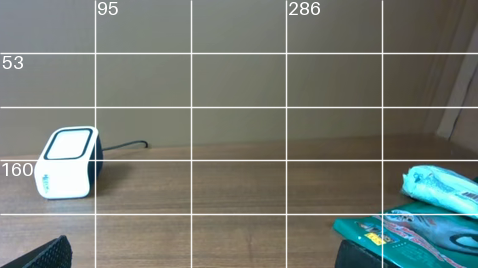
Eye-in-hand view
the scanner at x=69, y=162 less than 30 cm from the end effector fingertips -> No.
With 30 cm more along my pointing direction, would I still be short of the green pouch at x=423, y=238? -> No.
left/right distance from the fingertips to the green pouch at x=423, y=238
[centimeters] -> Right 26.5 cm.
